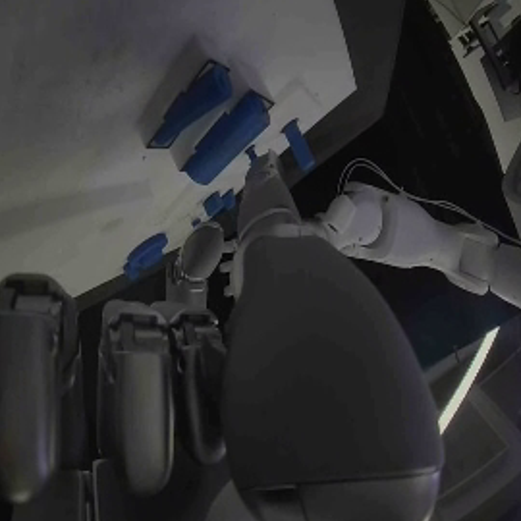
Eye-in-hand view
the block near x=232, y=134 major axis length (inches): 2.6
the block near x=232, y=134 range from camera (inches): 6.2
object width the block near x=232, y=134 (inches): 0.9
